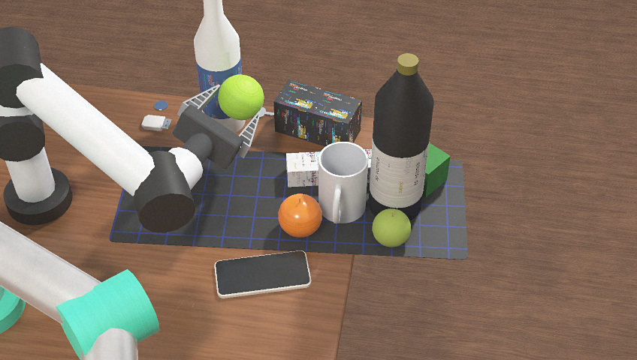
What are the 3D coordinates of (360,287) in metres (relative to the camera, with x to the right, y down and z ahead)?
(0.109, 0.277, 2.418)

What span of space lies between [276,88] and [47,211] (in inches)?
58.65

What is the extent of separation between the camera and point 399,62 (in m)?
1.340

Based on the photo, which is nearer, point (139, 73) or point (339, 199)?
point (339, 199)

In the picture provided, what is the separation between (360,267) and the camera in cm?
246.3

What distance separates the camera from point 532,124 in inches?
111.54

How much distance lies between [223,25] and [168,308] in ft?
1.528

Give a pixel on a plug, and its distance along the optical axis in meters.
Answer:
(156, 123), 1.691 meters

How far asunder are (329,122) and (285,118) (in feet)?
0.285

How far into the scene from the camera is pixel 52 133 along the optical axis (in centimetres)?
168.7

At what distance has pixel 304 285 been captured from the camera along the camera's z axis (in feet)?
4.754

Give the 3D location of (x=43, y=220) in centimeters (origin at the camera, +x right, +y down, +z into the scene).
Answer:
(-44.7, 6.5, 153.1)

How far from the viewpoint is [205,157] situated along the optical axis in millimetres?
1436

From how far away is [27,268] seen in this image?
1171 millimetres

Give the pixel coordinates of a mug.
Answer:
(342, 190)

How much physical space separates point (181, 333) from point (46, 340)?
0.649 feet

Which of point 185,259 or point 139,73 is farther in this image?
point 139,73

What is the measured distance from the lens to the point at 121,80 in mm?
2965

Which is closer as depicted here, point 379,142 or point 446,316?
point 379,142
